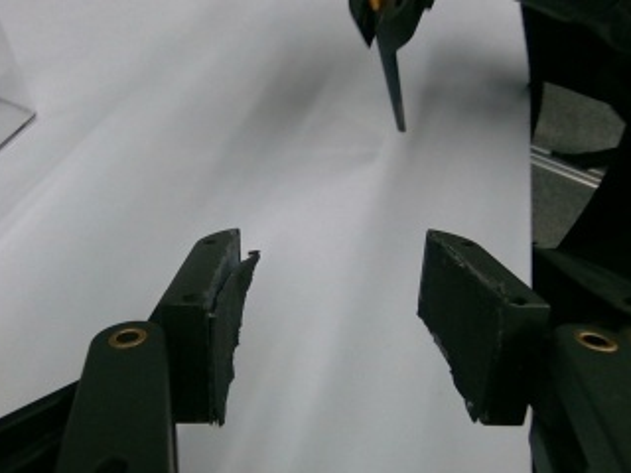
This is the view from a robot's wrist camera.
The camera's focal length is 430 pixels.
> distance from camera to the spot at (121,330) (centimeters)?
approximately 6.9 centimeters
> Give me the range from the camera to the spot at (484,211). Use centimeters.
approximately 27.5 centimeters
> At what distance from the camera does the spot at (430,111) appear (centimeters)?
approximately 32.2 centimeters
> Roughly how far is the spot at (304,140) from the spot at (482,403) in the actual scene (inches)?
approximately 8.7 inches
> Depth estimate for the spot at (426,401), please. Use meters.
approximately 0.199 meters
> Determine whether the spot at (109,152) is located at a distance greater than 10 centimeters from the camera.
yes
